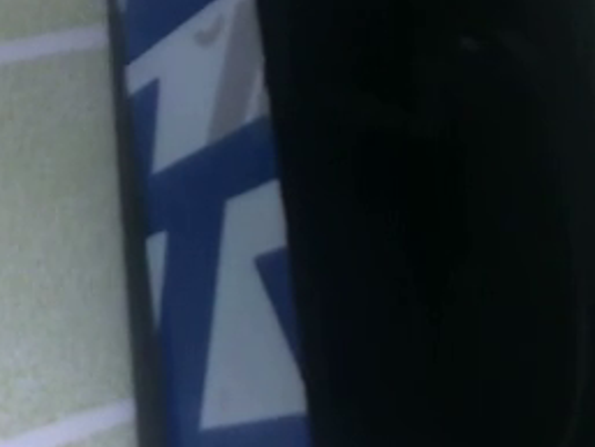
Query: Find the distance between the spot at pixel [542, 286] and the camera. I need it in cm. Reply in plain English.
Result: About 16.1 cm from the camera.
Query: What's the distance from my viewpoint to the spot at pixel [399, 258]? I need it in cm. Reply in plain English.
Result: I'd say 15.8 cm.
Query: Find the depth of the spot at pixel [288, 163]. I need it in cm. Reply in plain English.
Result: Roughly 15.2 cm from the viewpoint.
Query: Find the distance between the spot at pixel [17, 147] and the camera. I need it in cm. Reply in plain English.
Result: Close to 17.8 cm.
Query: What's the range from the camera to the spot at pixel [42, 269]? I need it in cm. Reply in plain English.
Result: The spot at pixel [42, 269] sits about 17.6 cm away.
